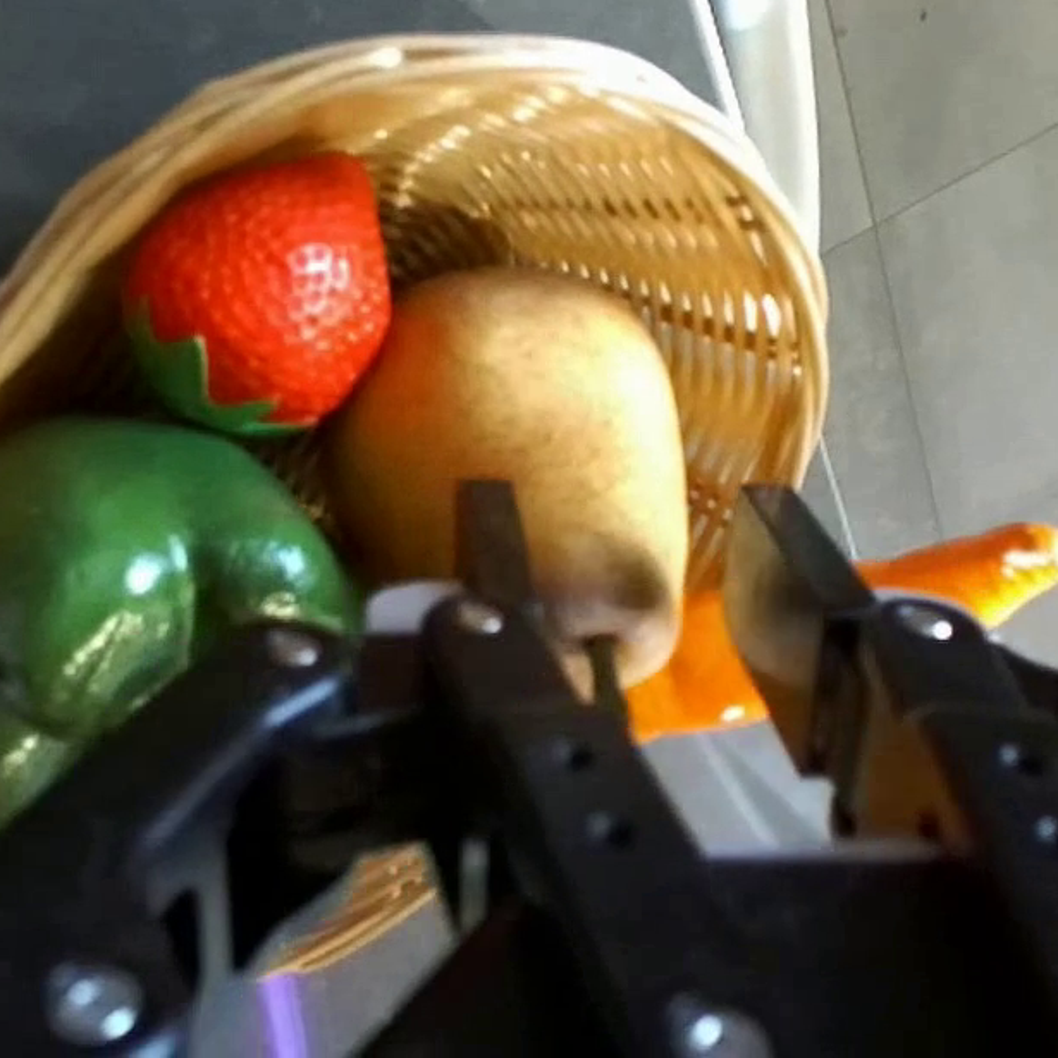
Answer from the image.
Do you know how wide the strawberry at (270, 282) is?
Approx. 4.2 centimetres
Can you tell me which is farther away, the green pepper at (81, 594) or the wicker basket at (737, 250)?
The wicker basket
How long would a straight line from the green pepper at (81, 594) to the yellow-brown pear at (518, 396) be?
Approx. 7.2 centimetres
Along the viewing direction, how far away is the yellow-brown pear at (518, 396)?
Approx. 19.6 centimetres
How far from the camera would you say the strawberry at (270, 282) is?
Approx. 19.0 centimetres
